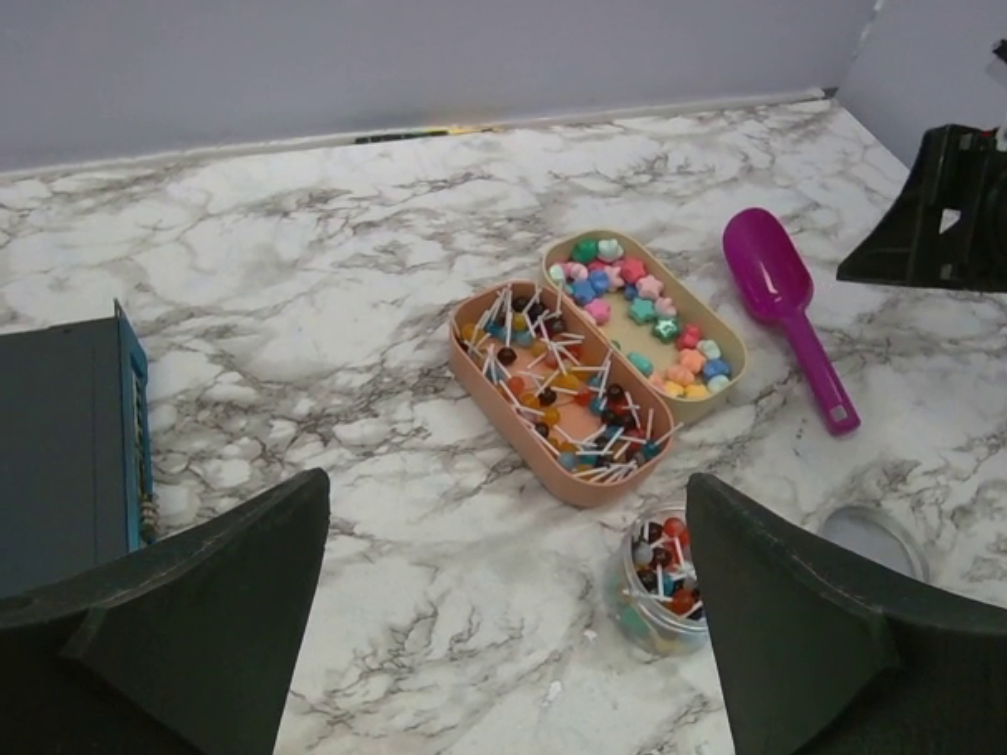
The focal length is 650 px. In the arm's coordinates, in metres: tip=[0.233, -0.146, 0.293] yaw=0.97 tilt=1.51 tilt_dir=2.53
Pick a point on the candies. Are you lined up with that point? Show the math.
Candies: pixel (647, 316)
Spot straight below the gripper: (450, 724)
Error right in the image: about 0.146 m
Error up in the image: about 0.322 m
Image right, in the arm's axes = (cos(yaw), sin(yaw)) = (cos(0.97), sin(0.97)) = (0.565, 0.825)
Image up, in the arm's axes = (-sin(yaw), cos(yaw)) = (-0.825, 0.565)
Move = error right * image right + error up * image up = 0.146 * (0.565, 0.825) + 0.322 * (-0.825, 0.565) = (-0.183, 0.302) m
Target = tip + move = (0.233, -0.146) + (-0.183, 0.302) = (0.050, 0.156) m
Distance to move = sqrt((-0.183)^2 + 0.302^2) = 0.353 m
Lined up (within 0.02 m)? 0.353 >= 0.02, so no
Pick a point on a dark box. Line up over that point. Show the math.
Dark box: pixel (67, 448)
Spot straight below the gripper: (450, 724)
Error right in the image: about -0.242 m
Error up in the image: about 0.137 m
Image right, in the arm's axes = (cos(yaw), sin(yaw)) = (cos(0.97), sin(0.97)) = (0.565, 0.825)
Image up, in the arm's axes = (-sin(yaw), cos(yaw)) = (-0.825, 0.565)
Move = error right * image right + error up * image up = -0.242 * (0.565, 0.825) + 0.137 * (-0.825, 0.565) = (-0.250, -0.122) m
Target = tip + move = (0.233, -0.146) + (-0.250, -0.122) = (-0.017, -0.268) m
Distance to move = sqrt((-0.250)^2 + (-0.122)^2) = 0.278 m
Lined up already (within 0.02 m)? 0.278 >= 0.02, so no
